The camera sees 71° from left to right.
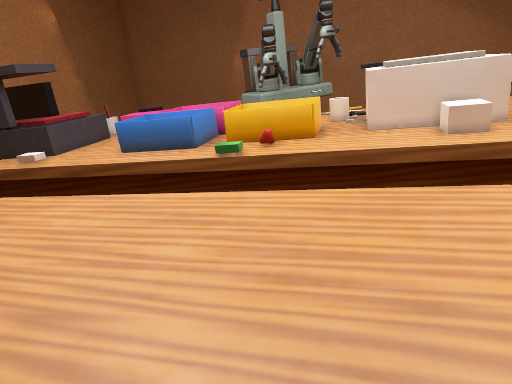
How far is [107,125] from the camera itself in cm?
203.7

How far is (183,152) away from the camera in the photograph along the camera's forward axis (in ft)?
4.567

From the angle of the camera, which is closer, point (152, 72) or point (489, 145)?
point (489, 145)

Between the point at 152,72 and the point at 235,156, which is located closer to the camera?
the point at 235,156

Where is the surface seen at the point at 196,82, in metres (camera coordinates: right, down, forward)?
(-0.660, -1.215, 3.963)

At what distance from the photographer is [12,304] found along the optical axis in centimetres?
46.0

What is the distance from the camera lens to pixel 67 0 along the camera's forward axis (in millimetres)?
3206

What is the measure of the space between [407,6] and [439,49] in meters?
0.485

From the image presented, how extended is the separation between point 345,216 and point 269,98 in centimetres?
181.4

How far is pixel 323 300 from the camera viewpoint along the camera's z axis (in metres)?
0.392

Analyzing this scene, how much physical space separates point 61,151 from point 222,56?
248.6 cm

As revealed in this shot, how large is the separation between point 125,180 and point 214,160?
0.427m

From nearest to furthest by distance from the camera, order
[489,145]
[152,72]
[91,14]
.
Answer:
[489,145]
[91,14]
[152,72]

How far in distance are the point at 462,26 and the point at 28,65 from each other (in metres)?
3.364

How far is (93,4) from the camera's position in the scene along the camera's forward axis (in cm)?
352.1

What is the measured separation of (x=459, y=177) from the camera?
1.102m

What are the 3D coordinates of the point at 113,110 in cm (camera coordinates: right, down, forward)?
(-150.4, -86.0, 376.9)

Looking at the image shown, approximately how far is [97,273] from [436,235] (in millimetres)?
482

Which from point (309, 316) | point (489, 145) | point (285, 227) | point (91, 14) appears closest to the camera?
point (309, 316)

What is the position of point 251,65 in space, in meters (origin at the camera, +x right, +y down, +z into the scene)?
(-0.031, -0.876, 2.474)

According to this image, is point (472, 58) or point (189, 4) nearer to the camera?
point (472, 58)

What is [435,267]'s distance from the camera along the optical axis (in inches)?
16.78

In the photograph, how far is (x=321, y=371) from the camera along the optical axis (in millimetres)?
303
